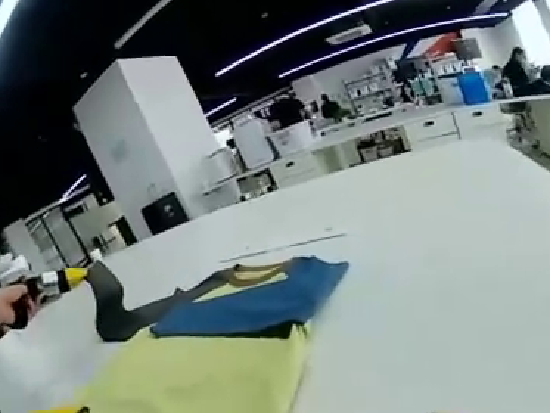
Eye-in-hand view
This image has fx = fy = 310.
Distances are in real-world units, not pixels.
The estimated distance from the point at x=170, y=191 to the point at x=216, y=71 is 2.82 metres.
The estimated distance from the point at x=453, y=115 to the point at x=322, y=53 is 4.74 metres.
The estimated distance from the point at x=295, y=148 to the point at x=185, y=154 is 1.21 metres.
